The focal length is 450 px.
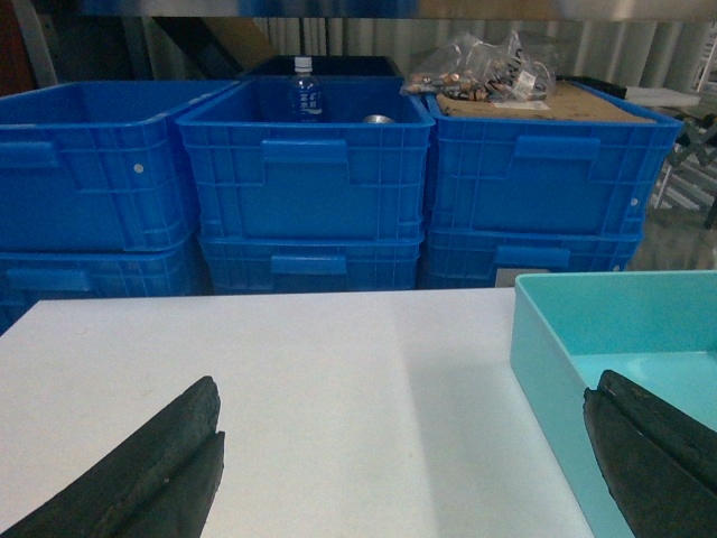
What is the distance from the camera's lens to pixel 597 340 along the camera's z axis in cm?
48.0

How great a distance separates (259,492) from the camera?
351mm

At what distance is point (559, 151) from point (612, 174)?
0.304ft

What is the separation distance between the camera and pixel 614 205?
632 mm

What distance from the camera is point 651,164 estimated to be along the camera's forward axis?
1.980 feet

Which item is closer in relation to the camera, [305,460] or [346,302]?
[305,460]

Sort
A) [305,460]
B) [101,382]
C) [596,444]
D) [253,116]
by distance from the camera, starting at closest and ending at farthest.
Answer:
[596,444], [305,460], [101,382], [253,116]

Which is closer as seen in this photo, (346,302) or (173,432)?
(173,432)

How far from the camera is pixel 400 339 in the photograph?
518 millimetres

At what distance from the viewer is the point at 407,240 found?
625mm

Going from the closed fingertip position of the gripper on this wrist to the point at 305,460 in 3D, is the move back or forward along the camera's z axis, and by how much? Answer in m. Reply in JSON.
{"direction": "forward", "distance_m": 0.277}

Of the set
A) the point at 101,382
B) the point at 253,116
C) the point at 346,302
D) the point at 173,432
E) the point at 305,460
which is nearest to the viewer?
the point at 173,432

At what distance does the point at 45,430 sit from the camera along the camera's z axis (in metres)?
0.405

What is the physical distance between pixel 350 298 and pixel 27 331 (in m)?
0.380

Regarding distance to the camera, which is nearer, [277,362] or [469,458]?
[469,458]

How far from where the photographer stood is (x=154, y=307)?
56.8cm

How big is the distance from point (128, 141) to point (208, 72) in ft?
2.978

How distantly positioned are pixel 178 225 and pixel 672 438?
1.960 ft

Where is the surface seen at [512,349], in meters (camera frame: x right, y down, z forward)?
(0.146, 0.070, 0.464)

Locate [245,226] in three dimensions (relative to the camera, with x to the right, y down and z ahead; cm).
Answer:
(-16.7, -7.3, 61.2)

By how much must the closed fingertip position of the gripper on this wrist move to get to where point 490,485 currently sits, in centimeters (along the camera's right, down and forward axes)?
(8.6, 13.9, 25.6)

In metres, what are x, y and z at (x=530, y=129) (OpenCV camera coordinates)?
(0.205, -0.194, 0.579)

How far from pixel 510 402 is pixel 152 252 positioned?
1.517 ft

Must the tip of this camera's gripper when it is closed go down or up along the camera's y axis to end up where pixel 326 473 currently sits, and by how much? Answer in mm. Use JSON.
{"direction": "down", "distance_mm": 133}

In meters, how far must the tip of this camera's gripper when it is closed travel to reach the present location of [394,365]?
0.386

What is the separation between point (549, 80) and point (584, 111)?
0.156 metres

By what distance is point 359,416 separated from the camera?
41.9cm
